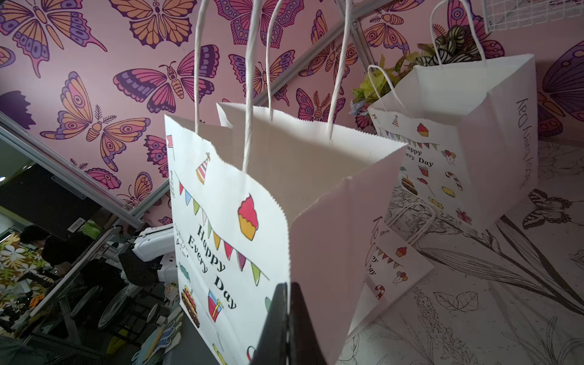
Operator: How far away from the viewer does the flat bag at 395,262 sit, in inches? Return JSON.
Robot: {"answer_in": 18.8}
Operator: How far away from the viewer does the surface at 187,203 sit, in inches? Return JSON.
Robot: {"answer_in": 8.4}
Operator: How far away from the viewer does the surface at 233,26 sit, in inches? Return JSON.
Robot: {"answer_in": 25.6}
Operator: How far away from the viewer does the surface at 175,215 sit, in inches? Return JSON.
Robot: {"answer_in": 9.6}
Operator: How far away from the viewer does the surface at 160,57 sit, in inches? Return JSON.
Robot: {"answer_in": 24.6}
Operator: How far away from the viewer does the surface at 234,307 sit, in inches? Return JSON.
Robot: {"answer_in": 6.2}
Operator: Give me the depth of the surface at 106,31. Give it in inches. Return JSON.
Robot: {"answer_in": 22.4}
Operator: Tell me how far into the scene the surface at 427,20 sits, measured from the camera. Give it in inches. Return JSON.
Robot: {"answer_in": 21.1}
